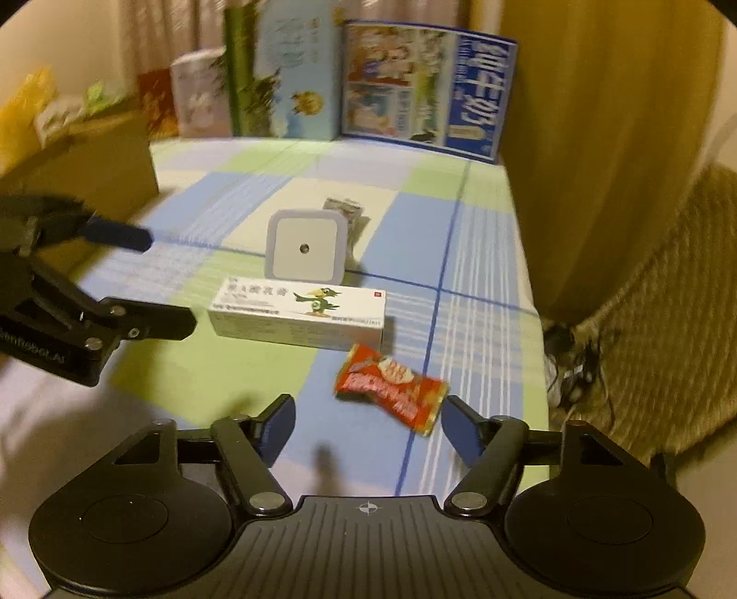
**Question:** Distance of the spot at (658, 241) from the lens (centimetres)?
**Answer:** 51.8 centimetres

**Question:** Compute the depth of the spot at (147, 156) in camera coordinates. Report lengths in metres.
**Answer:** 0.364 metres

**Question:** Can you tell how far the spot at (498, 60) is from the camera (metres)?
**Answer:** 0.392 metres

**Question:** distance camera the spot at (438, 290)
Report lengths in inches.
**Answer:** 11.5 inches

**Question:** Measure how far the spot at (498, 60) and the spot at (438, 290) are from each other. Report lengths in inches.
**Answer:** 16.2 inches

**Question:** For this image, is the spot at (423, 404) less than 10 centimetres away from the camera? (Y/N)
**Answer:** N

